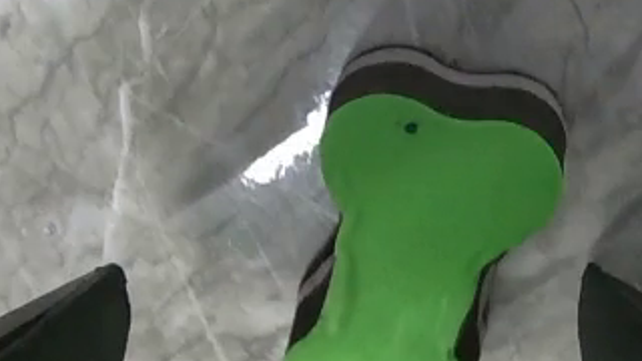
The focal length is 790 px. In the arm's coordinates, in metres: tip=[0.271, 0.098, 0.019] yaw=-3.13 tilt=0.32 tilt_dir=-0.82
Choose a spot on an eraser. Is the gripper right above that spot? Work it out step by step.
Eraser: at (426, 245)
Where the gripper would land: (349, 288)
Gap right in the image ≈ 0.015 m
Gap up in the image ≈ 0.020 m
Image right, in the arm's axes = (cos(yaw), sin(yaw)) = (cos(-3.13), sin(-3.13)) = (-1.000, -0.012)
Image up, in the arm's axes = (-sin(yaw), cos(yaw)) = (0.012, -1.000)
Move = gap right * image right + gap up * image up = 0.015 * (-1.000, -0.012) + 0.020 * (0.012, -1.000) = (-0.015, -0.020) m
Target = tip + move = (0.271, 0.098) + (-0.015, -0.020) = (0.256, 0.078) m
Distance to move = sqrt((-0.015)^2 + (-0.020)^2) = 0.025 m
Lined up (within 0.02 m)? 0.025 >= 0.02, so no
